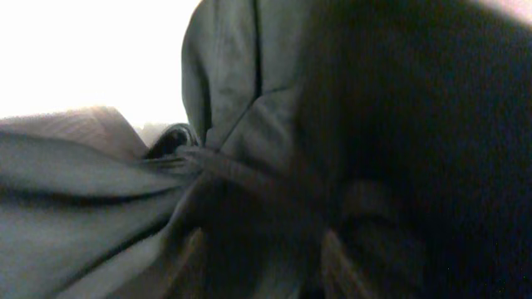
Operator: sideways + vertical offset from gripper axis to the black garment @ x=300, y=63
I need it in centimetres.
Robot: Right 1.8 cm, up 5.3 cm
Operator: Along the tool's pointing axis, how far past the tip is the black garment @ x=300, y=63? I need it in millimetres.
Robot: 71 mm
